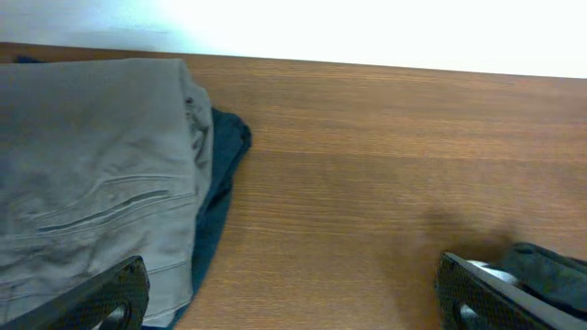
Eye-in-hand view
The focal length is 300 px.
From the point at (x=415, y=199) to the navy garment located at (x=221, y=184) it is 24.4cm.
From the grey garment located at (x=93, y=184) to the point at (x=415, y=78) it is 43.4cm.
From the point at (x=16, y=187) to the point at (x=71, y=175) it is 4.7cm.
